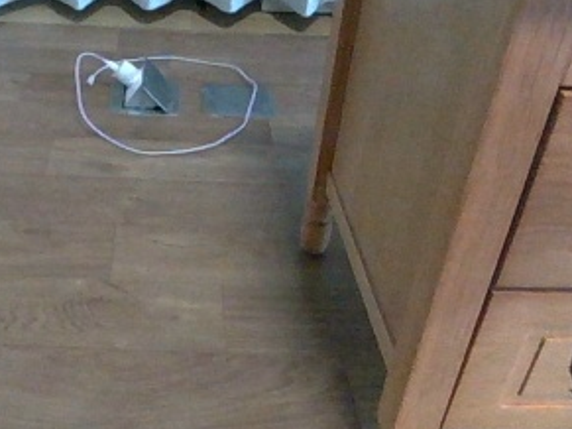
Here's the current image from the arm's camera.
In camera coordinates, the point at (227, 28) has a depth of 161.1 cm.
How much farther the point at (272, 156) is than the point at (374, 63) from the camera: 47.5 cm.
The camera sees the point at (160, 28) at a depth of 157.6 cm.
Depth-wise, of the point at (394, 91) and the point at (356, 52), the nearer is the point at (394, 91).
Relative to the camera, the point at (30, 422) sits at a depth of 74.1 cm.
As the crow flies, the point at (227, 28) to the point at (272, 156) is 50.5 cm.
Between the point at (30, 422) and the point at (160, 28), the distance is 101.8 cm.
